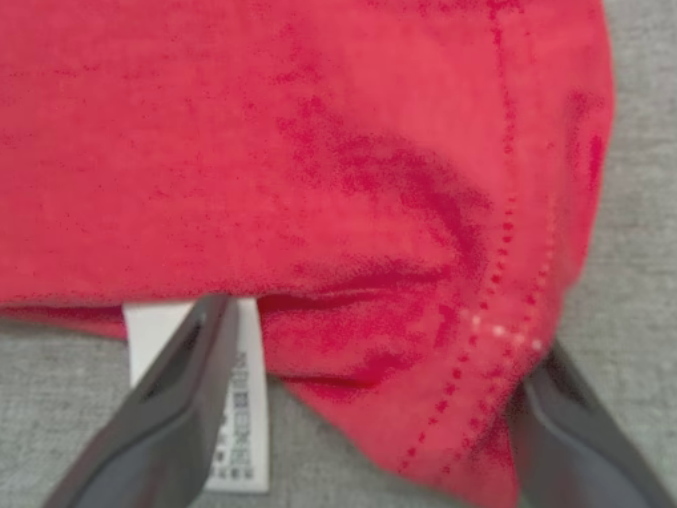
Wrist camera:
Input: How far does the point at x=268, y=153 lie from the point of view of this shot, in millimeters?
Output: Around 113 mm
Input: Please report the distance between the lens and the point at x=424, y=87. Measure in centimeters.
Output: Around 10.5 cm
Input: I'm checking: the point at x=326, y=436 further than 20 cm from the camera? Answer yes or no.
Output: No
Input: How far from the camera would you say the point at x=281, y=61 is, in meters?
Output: Around 0.116 m
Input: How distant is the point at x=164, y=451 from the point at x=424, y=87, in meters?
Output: Around 0.067 m
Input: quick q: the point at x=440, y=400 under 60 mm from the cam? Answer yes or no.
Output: No
